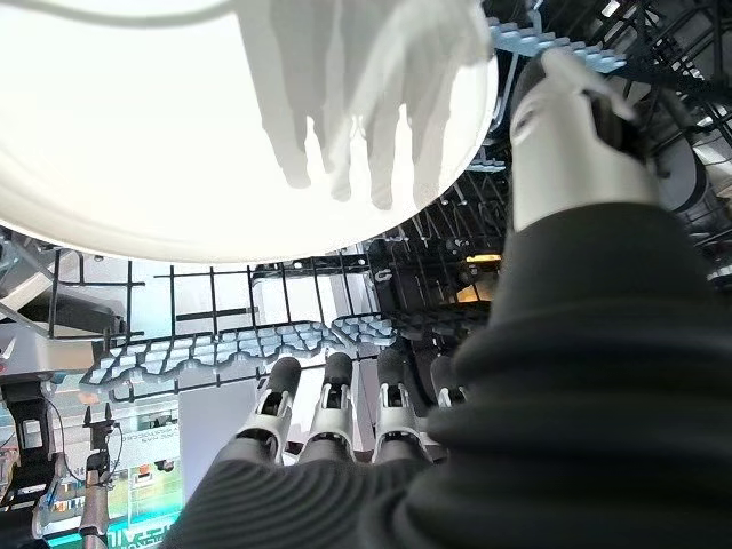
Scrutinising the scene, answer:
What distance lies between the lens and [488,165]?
0.766ft

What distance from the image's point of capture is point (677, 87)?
0.208 meters

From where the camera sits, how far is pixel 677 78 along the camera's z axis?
0.665 feet
